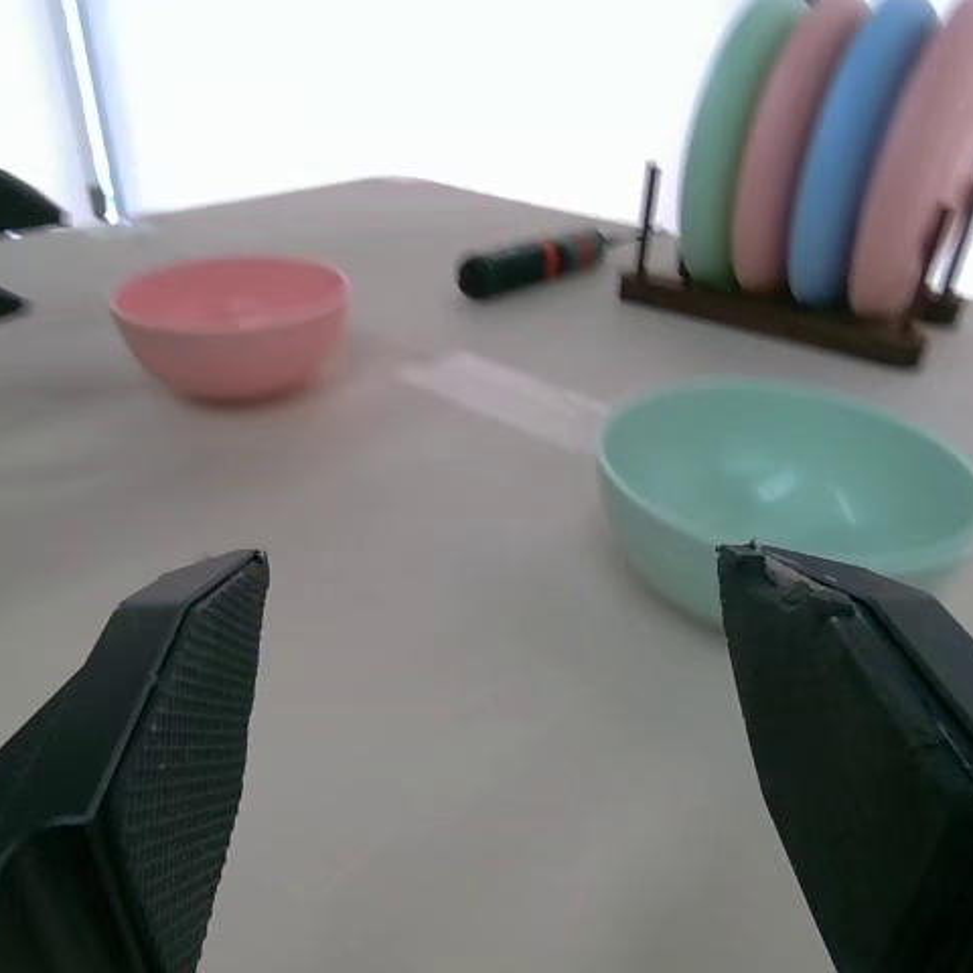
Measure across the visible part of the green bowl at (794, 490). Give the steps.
Physical size ≈ 12.7 cm
Endpoints: (609, 518), (970, 464)
Size in pixels = √((970 − 609)² + (518 − 464)²) = 365 px
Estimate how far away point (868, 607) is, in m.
0.074
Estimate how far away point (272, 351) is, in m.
0.399
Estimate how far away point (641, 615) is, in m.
0.289
